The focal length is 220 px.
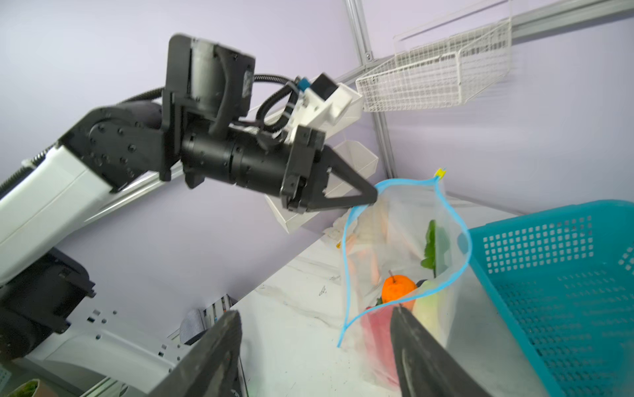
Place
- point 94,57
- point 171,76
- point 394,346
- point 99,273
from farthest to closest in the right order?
1. point 99,273
2. point 94,57
3. point 171,76
4. point 394,346

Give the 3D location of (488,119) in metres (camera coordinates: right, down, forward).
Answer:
(0.412, -0.159, 0.522)

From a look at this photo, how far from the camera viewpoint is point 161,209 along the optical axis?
0.565m

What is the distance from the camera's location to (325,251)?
0.696 metres

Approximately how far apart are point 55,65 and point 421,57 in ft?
2.572

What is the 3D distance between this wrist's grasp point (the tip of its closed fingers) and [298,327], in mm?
498

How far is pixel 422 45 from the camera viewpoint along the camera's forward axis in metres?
0.552

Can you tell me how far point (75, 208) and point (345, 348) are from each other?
46.8cm

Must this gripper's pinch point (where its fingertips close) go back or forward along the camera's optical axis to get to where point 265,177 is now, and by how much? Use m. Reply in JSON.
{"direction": "forward", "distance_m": 0.121}

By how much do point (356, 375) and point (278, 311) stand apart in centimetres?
24.7

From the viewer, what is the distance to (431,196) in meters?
0.260

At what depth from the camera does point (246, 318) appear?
606 mm

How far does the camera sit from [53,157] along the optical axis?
0.187 metres

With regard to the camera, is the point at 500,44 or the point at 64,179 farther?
the point at 500,44

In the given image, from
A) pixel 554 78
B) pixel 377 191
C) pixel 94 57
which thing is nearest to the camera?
pixel 377 191

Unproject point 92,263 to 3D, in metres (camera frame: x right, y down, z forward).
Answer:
(-0.524, 0.160, 0.527)

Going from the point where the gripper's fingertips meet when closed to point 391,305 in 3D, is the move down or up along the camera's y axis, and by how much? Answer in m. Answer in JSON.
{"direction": "down", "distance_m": 0.066}

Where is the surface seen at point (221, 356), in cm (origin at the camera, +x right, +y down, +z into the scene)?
(-3.2, 5.3, 7.7)

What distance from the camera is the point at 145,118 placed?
7.68 inches

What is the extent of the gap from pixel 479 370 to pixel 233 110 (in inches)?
19.33

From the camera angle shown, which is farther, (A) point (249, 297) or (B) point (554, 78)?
(A) point (249, 297)

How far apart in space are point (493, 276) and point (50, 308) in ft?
2.240

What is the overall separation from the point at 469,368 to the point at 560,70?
1.629ft

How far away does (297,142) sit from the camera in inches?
7.83

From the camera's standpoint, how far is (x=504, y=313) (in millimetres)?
306

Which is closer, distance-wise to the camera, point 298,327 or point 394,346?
point 394,346

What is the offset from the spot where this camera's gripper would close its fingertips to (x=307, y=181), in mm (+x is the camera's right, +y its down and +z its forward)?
(-4, -60, 126)
